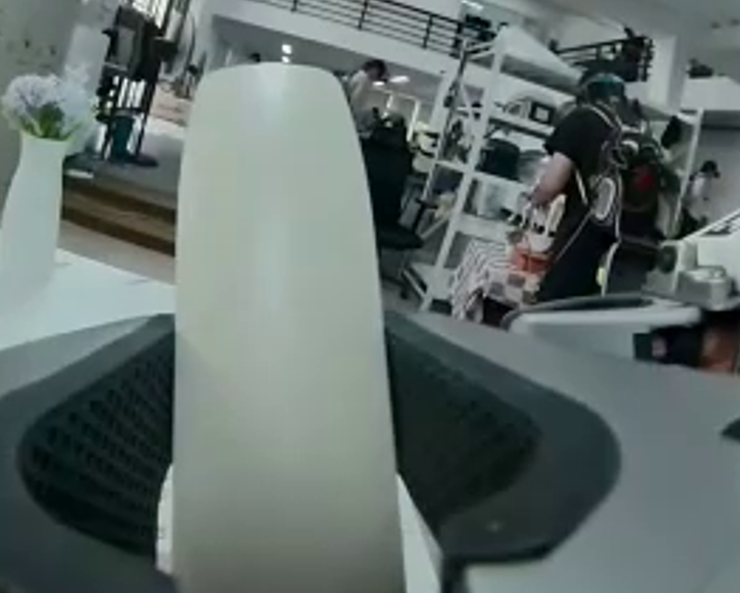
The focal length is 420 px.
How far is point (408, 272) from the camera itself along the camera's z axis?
3525 mm

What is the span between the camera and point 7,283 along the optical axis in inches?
20.75

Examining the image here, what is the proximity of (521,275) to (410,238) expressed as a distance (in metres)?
1.117

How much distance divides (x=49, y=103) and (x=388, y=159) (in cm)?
288.9

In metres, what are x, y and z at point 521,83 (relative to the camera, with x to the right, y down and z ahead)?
(1.189, -1.479, 2.885)

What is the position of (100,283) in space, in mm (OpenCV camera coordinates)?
(-449, 7, 654)

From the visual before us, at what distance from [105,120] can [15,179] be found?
12.003 ft

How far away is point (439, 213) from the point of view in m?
3.174

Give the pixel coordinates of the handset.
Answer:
(283, 365)

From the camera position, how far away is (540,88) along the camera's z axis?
293.2cm

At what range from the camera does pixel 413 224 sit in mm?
3258

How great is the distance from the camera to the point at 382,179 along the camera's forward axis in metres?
3.173

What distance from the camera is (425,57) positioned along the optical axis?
14.476ft

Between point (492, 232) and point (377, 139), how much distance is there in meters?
1.091

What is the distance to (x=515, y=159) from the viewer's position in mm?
3034
